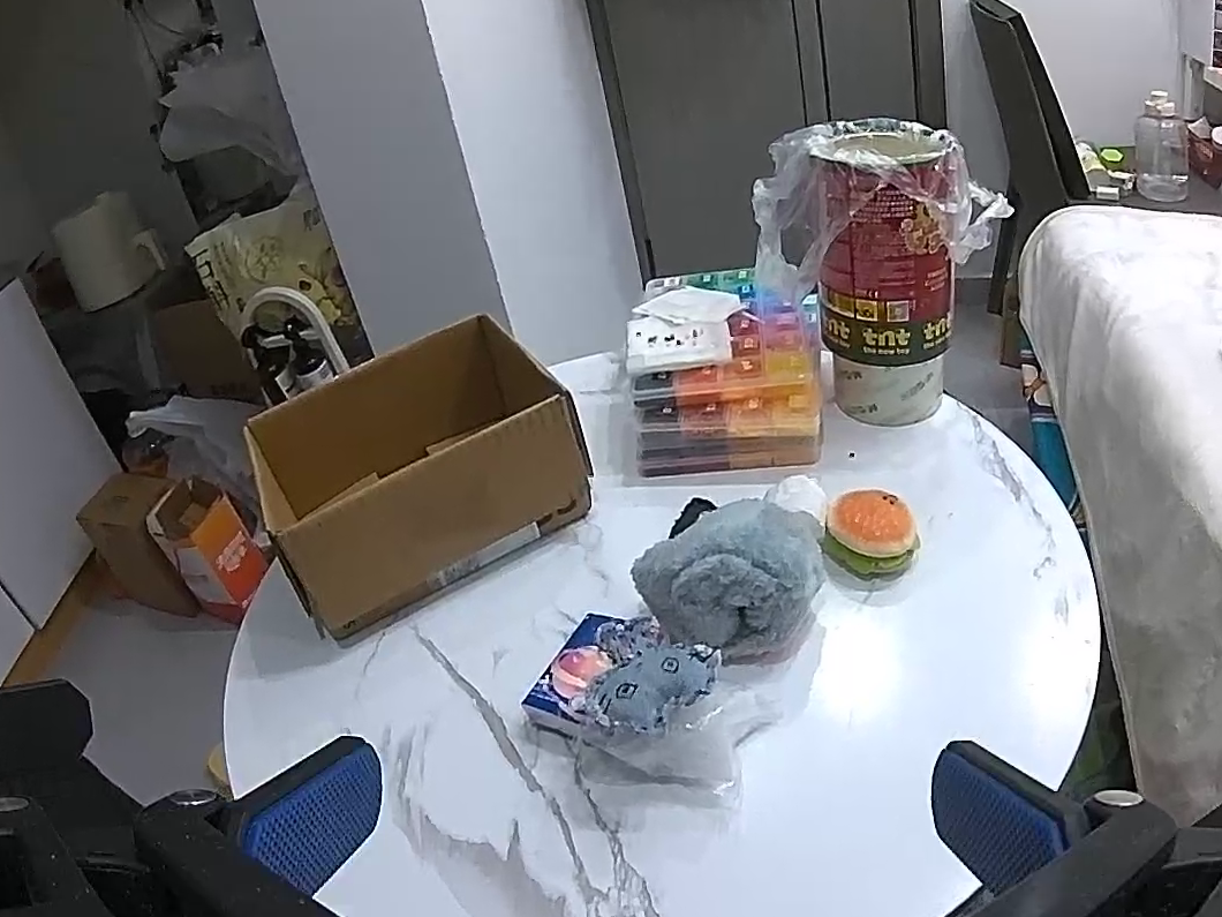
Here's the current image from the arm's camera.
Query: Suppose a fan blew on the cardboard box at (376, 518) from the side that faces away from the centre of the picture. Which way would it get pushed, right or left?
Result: right
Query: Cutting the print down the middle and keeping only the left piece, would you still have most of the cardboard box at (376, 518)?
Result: yes
